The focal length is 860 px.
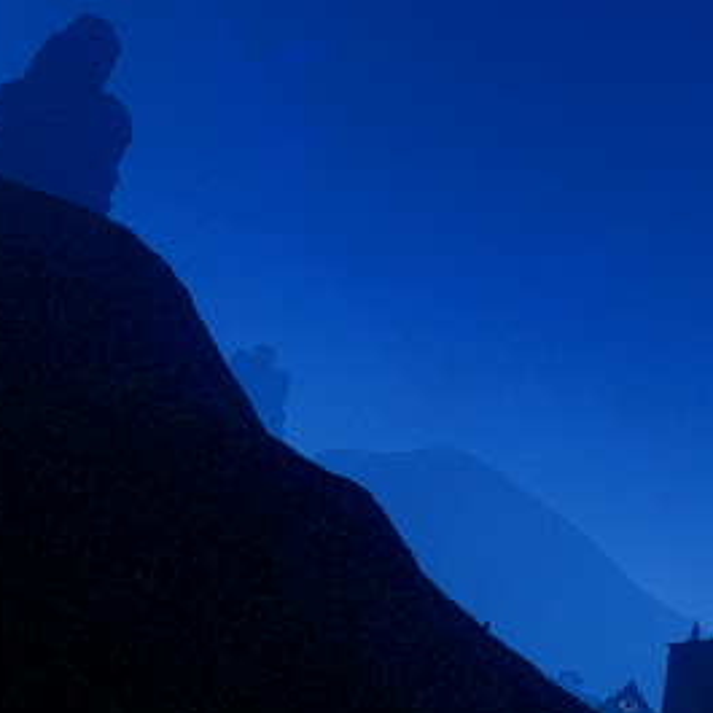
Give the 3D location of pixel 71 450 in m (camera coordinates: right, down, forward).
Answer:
(-7.34, 2.39, 25.52)

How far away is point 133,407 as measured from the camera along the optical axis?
30.6 m

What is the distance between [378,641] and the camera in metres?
30.9

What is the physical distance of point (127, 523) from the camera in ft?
77.0

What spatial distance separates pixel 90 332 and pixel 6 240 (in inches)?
223

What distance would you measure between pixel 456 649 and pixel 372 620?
5360mm

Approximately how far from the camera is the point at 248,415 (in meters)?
46.5

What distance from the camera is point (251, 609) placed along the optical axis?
22.9m

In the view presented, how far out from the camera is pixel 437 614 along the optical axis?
35.8m

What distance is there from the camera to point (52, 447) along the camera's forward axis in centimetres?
2525

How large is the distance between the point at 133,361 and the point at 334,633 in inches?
707

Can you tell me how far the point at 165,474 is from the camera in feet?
86.7

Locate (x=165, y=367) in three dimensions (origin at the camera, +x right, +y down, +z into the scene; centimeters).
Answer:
(-810, 28, 4137)

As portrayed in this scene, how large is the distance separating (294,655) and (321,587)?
5487 mm

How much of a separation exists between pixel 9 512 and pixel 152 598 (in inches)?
146

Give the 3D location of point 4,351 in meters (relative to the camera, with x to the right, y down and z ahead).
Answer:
(-10.63, -0.35, 29.78)

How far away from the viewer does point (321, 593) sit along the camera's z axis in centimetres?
2663

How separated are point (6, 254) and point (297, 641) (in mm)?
23144
